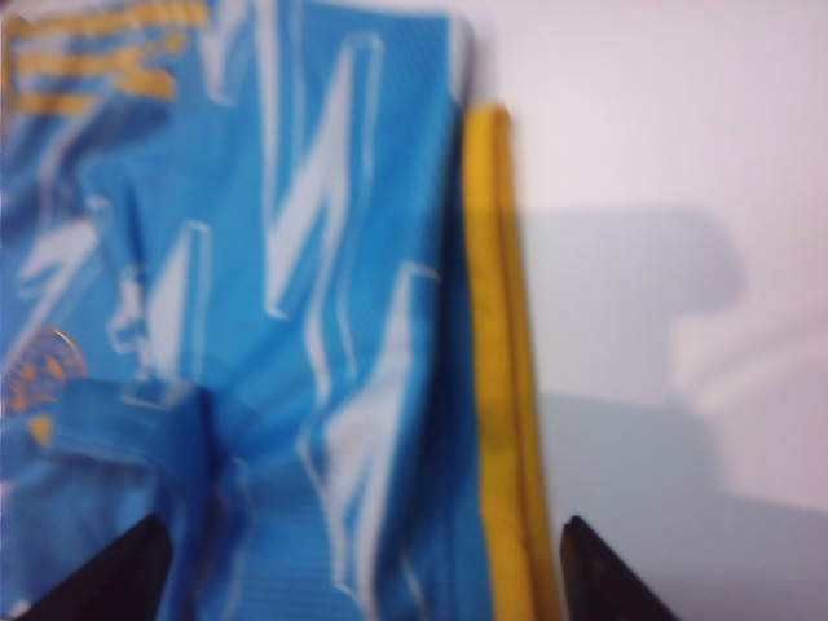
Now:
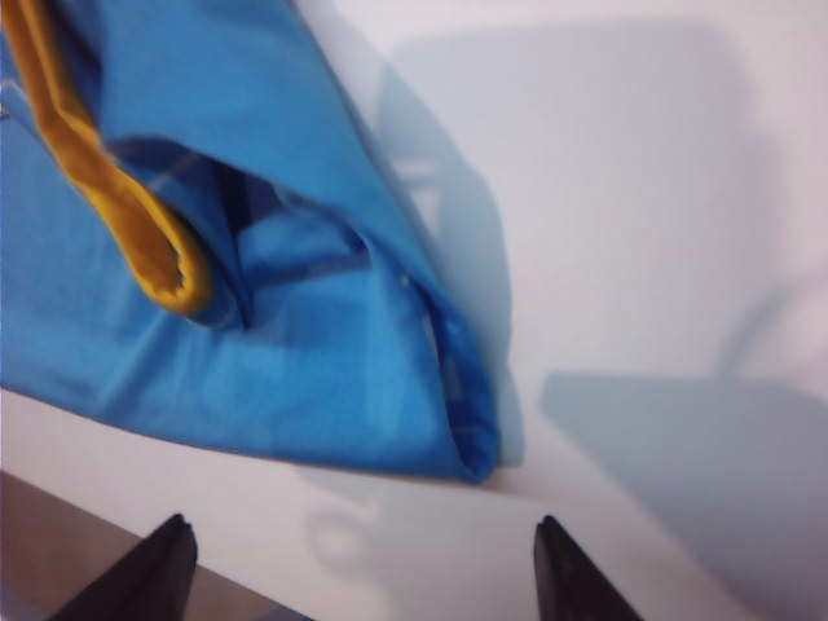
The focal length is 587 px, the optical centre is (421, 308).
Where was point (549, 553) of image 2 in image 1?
on the gripper
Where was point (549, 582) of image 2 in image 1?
on the gripper
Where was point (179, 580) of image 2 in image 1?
on the gripper
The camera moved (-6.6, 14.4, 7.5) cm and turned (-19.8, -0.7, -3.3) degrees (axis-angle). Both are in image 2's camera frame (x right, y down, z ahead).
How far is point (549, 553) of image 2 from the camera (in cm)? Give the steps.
In image 1: it moves with the camera, so can't triangulate
Depth by eye ≈ 9.0 cm
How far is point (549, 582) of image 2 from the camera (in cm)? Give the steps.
In image 1: it moves with the camera, so can't triangulate
Depth by eye ≈ 9.0 cm
